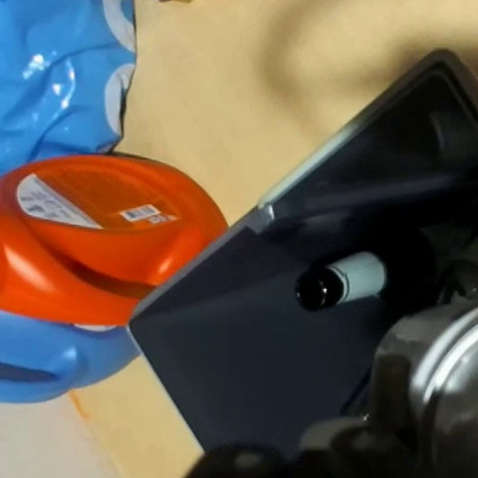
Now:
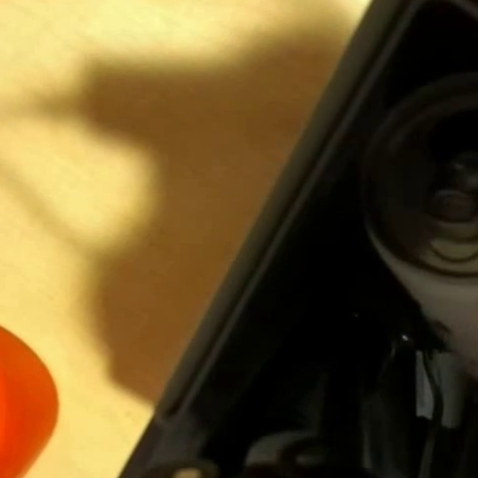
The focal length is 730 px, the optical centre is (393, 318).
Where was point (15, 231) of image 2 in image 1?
[244, 138]
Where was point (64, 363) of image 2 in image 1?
hidden
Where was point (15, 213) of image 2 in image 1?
[248, 125]
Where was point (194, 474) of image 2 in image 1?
on the gripper
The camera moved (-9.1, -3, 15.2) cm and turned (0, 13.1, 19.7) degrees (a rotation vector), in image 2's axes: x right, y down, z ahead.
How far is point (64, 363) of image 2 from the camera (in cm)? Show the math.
Match in image 1: hidden, so can't triangulate
Estimated depth: about 56.6 cm
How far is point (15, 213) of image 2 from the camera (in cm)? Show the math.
Match in image 1: (248, 125)
Lens distortion: small
Without the rotation = (248, 125) rotated by (0, -13.1, -19.7) degrees = (2, 204)
Disparity in x = 2 - 15 = -13 px
Pixels from centre = 2 - 393 = -391 px
Depth = (focal length * move right - pixels from centre * move ahead) / disparity = (730 * (-9.1) - (-391) * 15.2) / (-13) = (-6643 - (-5943.2)) / (-13) = -699.8 / (-13) = 53.8 cm
